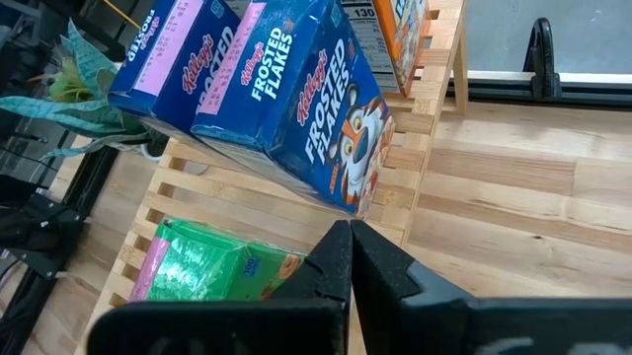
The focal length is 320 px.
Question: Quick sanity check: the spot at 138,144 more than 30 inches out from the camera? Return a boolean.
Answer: false

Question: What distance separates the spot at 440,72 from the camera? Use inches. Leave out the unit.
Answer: 9.1

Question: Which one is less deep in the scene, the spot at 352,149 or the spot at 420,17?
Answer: spot at 352,149

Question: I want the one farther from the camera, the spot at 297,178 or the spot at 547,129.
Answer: spot at 547,129

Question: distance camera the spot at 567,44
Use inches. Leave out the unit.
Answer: 44.8

